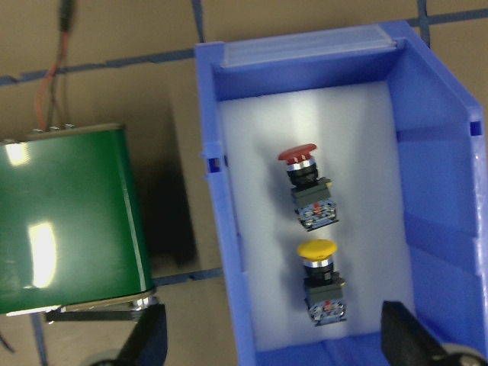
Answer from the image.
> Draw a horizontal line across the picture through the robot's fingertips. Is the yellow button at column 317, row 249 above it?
yes
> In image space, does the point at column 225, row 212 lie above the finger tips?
yes
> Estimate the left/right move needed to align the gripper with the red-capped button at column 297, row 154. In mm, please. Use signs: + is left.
-35
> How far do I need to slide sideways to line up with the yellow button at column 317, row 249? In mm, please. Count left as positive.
-56
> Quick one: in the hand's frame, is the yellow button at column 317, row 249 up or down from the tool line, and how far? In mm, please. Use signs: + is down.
22
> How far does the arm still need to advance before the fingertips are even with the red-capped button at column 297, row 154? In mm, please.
171
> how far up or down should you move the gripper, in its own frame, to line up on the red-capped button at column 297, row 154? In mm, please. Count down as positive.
-69
